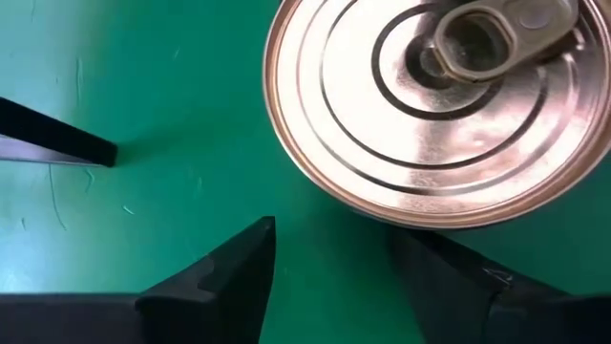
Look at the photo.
Which is more close to camera, the surface at (361, 241) or the surface at (541, 62)?
surface at (541, 62)
Which is at less depth: the surface at (334, 225) or the surface at (553, 52)?
surface at (553, 52)
Range to the surface at (23, 196) in centimetres?
13.9
